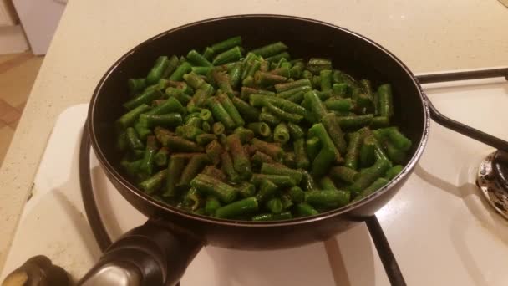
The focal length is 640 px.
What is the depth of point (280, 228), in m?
0.430
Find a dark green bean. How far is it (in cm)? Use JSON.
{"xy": [215, 188], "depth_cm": 50.1}
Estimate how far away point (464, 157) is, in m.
0.599
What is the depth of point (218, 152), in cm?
53.0
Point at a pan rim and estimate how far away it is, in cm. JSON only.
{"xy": [247, 222], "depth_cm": 43.1}
